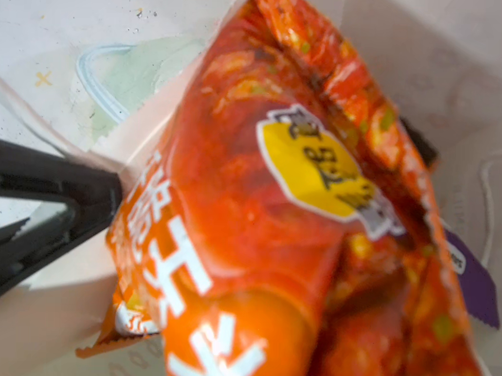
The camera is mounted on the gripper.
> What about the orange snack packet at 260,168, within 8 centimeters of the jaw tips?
yes
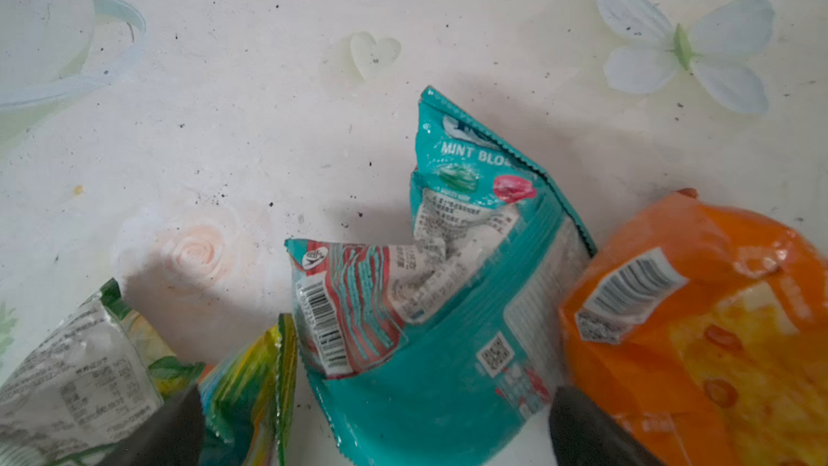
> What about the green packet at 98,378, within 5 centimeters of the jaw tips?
no
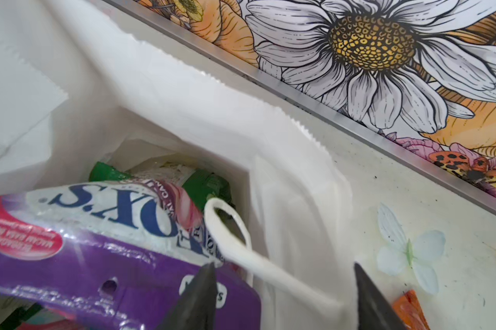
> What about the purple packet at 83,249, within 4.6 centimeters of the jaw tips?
no
